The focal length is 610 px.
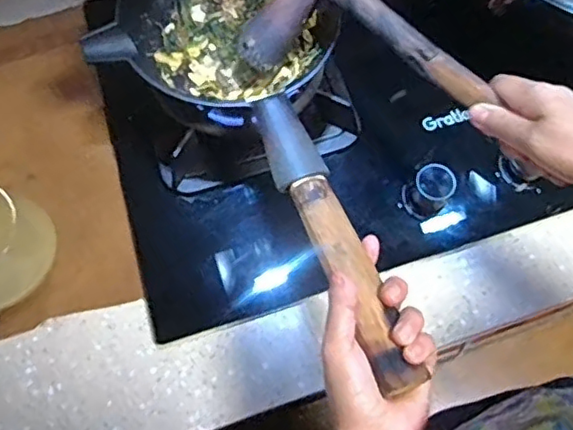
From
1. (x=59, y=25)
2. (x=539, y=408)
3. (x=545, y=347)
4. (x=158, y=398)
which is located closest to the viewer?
(x=539, y=408)

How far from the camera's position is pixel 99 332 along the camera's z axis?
641 mm

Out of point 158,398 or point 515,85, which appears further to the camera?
point 158,398

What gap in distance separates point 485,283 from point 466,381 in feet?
2.761

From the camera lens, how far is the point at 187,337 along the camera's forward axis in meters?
0.638

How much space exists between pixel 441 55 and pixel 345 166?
23.6 centimetres

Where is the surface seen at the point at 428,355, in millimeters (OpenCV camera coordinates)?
(102, 98, 451)

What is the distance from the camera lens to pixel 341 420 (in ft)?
1.435

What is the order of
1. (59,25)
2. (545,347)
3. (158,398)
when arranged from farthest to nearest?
(545,347) → (59,25) → (158,398)

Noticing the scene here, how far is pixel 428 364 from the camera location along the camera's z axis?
1.518 ft

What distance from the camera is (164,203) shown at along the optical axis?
0.669m

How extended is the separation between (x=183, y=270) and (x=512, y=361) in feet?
3.304

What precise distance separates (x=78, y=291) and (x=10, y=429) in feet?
0.445

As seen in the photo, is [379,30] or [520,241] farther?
[520,241]

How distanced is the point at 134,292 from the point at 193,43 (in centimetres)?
27.0

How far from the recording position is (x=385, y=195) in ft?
2.235

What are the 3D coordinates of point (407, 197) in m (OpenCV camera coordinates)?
(0.134, -0.021, 0.675)

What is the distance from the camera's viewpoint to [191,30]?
0.643 meters

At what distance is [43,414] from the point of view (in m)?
0.614

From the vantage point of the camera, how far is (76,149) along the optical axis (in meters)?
0.702

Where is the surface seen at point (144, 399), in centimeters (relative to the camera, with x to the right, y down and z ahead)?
(-13.6, 17.3, 61.6)

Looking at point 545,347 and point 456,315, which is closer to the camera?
point 456,315

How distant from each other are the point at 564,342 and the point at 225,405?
106.4cm
